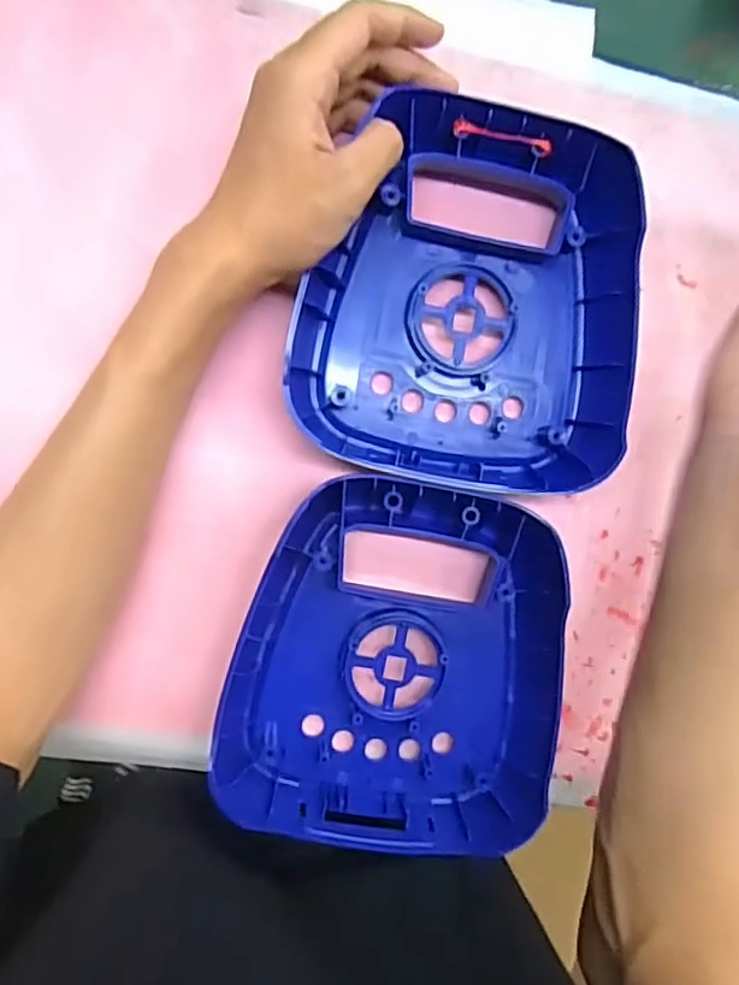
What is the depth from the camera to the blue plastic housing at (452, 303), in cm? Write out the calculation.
Edges: (465, 96), (465, 489)
Real span parallel to the image plane ~ 19.4 cm
Span in pixels = 489 - 96 = 393 px
Focal length ~ 680 px
Distance from the camera = focal length * real span / span in pixels = 680 * 19.4 / 393 = 33.6 cm
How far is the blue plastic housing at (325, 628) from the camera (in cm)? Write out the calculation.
Edges: (387, 478), (387, 854)
Real span parallel to the image plane ~ 18.9 cm
Span in pixels = 854 - 478 = 376 px
Distance from the camera = focal length * real span / span in pixels = 680 * 18.9 / 376 = 34.2 cm
